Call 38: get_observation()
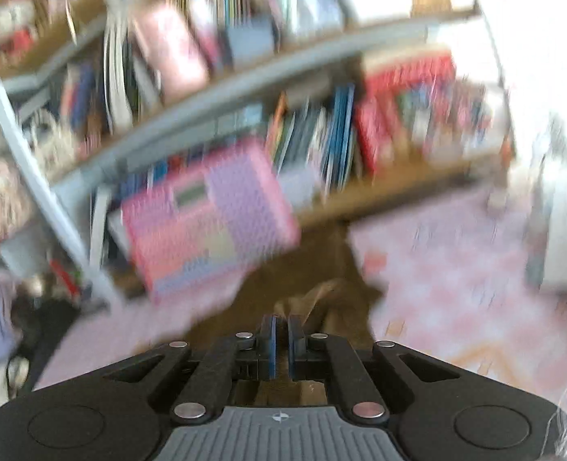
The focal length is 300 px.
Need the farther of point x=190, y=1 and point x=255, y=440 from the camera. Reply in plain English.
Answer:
When point x=190, y=1 and point x=255, y=440 are compared by camera distance, the farther is point x=190, y=1.
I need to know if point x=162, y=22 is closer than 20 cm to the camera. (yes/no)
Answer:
no
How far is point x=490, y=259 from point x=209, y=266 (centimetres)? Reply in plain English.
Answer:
A string stretched from point x=490, y=259 to point x=209, y=266 would measure 46.0 cm.
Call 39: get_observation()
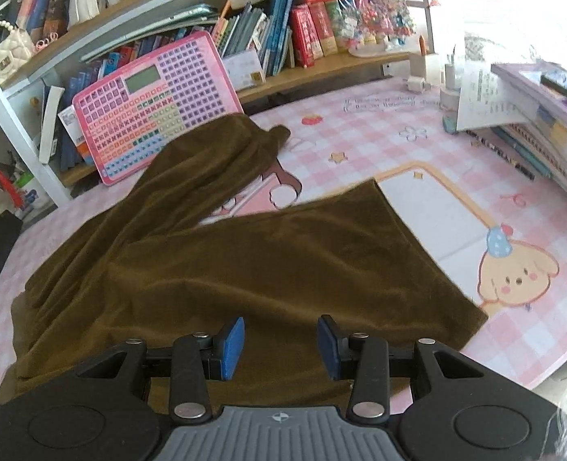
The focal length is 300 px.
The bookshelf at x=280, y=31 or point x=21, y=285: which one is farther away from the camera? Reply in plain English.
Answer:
Checking the bookshelf at x=280, y=31 against point x=21, y=285, the farther from the camera turns out to be the bookshelf at x=280, y=31.
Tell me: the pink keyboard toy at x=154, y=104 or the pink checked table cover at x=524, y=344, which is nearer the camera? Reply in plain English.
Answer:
Looking at the pink keyboard toy at x=154, y=104 and the pink checked table cover at x=524, y=344, the camera sits closer to the pink checked table cover.
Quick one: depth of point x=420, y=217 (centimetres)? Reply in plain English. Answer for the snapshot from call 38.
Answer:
The camera sees point x=420, y=217 at a depth of 46.9 cm.
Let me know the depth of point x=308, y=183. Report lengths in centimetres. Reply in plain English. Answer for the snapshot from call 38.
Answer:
The photo places point x=308, y=183 at a depth of 55.9 cm.
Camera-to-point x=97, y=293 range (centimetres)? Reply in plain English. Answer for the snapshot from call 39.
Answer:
The estimated depth of point x=97, y=293 from the camera is 29.2 cm.
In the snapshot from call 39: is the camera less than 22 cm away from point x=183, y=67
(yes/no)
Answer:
no
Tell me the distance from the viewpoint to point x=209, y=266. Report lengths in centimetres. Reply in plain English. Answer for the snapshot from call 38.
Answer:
Point x=209, y=266 lies at roughly 54.6 cm from the camera.
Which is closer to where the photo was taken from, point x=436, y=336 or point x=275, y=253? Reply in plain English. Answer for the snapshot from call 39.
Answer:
In the depth comparison of point x=436, y=336 and point x=275, y=253, the closer one is point x=436, y=336.
